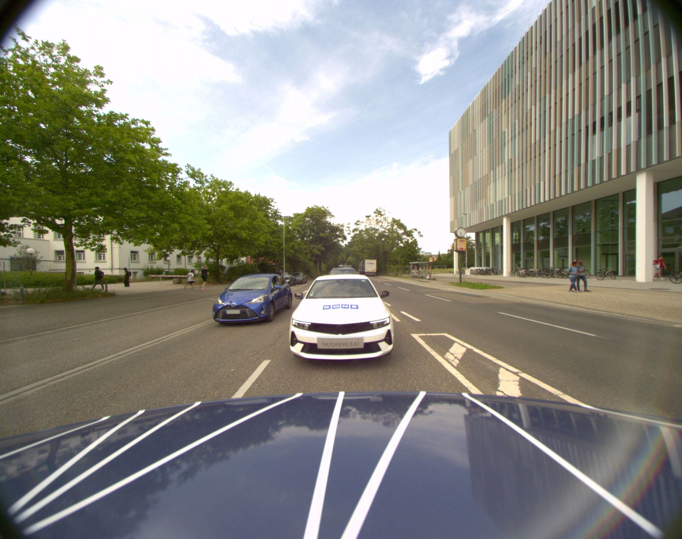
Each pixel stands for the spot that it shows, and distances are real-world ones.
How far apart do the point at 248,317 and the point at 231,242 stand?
18.9 meters

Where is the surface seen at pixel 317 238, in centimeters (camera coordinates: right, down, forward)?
(-522, -706, 5015)

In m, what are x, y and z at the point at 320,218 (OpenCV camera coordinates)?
(-4.73, -11.84, 52.57)

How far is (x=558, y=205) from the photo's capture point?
26685 millimetres

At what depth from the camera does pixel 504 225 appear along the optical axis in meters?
32.0

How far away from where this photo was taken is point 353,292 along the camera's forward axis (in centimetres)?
582

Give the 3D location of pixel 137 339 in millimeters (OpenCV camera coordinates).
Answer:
(-5365, 1756, 6262)

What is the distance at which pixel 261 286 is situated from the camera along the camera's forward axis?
394 inches

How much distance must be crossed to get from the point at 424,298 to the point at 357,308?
1028cm

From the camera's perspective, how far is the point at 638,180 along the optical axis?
17.5m

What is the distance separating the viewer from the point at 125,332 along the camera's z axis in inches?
274

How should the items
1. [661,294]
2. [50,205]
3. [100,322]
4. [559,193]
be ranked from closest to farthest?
[100,322] < [50,205] < [661,294] < [559,193]

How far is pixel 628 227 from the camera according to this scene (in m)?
21.7

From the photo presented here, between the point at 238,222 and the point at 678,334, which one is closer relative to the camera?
the point at 678,334

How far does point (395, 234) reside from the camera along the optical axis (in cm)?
6024

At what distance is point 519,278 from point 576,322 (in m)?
24.6

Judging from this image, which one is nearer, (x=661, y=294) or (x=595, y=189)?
(x=661, y=294)

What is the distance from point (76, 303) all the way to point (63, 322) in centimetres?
557

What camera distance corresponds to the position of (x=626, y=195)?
76.0 feet

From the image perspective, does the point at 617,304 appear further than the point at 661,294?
No

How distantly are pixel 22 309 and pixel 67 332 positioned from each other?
6187 mm

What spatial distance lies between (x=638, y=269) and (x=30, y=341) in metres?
31.7

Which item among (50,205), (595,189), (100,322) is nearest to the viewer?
(100,322)
